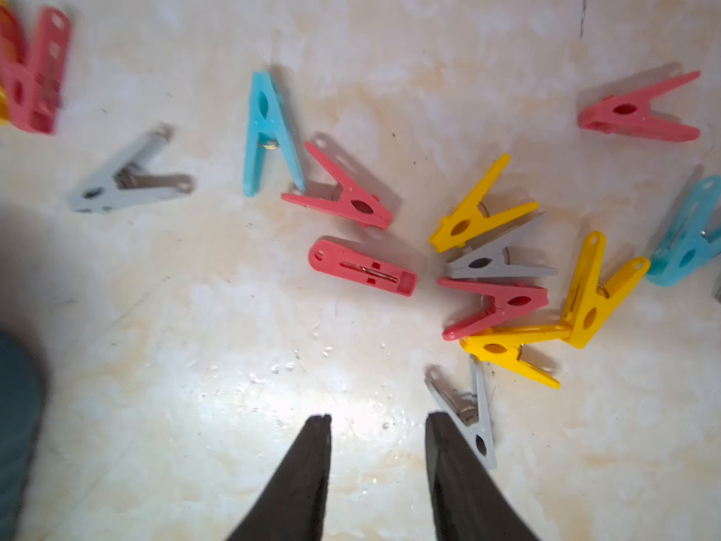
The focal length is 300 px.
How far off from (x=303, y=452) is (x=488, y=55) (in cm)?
18.6

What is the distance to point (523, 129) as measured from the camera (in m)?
0.157

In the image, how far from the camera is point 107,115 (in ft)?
0.538

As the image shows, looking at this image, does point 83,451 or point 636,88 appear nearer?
point 636,88

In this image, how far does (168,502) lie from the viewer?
0.593 ft

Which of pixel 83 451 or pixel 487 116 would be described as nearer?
pixel 487 116

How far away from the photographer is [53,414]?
178mm

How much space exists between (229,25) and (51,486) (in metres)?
0.258

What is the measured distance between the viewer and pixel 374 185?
6.38 inches

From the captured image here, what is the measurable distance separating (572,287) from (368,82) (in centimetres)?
15.1

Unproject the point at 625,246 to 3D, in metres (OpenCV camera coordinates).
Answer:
(0.146, -0.012, 0.160)

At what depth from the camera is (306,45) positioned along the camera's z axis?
158 mm

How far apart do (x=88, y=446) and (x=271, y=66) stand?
22.1 centimetres

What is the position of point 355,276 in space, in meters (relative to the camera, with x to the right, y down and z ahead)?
(-0.002, 0.002, 0.145)

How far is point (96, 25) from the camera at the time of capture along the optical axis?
16.0 cm

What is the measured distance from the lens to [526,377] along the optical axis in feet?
0.552

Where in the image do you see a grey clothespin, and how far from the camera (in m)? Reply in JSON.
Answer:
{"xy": [477, 421], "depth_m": 0.163}
